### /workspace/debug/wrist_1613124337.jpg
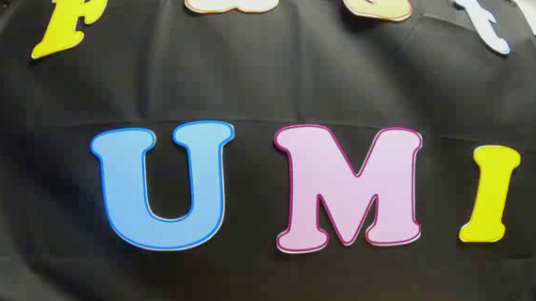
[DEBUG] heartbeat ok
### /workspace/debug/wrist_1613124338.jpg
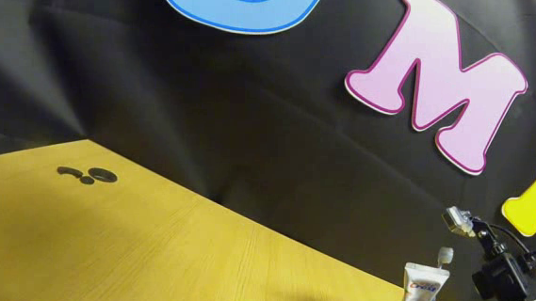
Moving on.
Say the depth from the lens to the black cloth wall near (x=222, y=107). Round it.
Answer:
about 54 cm
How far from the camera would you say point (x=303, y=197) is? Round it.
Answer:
about 59 cm
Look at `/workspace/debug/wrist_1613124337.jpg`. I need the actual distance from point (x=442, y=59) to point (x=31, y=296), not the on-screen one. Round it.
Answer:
about 130 cm
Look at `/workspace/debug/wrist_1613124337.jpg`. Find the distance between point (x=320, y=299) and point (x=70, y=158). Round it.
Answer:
about 74 cm
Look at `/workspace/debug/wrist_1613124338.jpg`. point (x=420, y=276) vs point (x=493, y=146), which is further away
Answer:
point (x=493, y=146)
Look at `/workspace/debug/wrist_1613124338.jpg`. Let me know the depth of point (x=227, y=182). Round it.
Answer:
about 59 cm
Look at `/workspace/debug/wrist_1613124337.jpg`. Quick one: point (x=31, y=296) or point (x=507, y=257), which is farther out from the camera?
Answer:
point (x=507, y=257)
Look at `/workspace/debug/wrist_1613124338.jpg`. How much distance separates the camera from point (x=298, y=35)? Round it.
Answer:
about 49 cm
